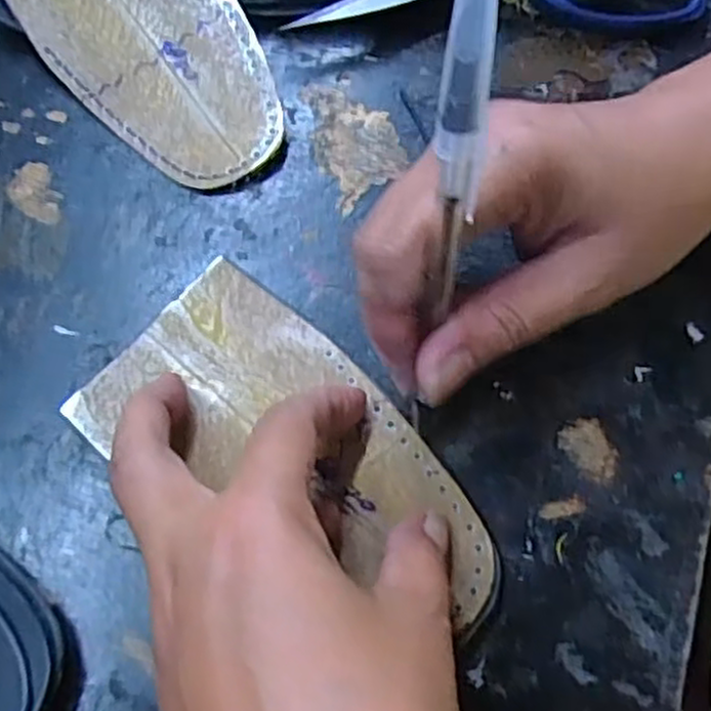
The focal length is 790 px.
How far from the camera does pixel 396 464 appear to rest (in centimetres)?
26.8

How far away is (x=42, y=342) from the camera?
0.290 metres

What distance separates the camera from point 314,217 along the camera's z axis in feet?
1.024

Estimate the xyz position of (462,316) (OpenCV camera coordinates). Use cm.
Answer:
(3.0, -1.1, 22.2)

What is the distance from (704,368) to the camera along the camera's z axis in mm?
285

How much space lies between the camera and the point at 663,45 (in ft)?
1.128

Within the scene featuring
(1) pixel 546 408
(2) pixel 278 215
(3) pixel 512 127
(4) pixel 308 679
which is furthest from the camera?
(2) pixel 278 215

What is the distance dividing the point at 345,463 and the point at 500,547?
0.058 meters

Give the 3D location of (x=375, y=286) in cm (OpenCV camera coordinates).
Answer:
(0.5, -1.9, 21.0)

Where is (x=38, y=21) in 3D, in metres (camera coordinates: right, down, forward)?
(-0.137, -0.145, 0.334)

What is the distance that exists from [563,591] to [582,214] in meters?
0.122

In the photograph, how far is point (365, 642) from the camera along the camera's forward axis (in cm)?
17.5

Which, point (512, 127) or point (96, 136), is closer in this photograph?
point (512, 127)

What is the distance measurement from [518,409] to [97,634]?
0.158 m

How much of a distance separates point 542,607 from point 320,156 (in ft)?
0.626

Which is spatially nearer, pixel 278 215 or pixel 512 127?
pixel 512 127

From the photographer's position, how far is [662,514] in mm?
265

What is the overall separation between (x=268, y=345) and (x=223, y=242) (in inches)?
1.97

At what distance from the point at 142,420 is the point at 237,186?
0.118 m

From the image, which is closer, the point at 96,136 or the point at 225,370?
the point at 225,370

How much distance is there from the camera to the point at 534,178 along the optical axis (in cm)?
20.7

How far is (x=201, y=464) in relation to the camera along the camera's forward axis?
0.267 metres

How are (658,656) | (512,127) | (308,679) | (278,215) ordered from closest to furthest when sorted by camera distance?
(308,679) < (512,127) < (658,656) < (278,215)
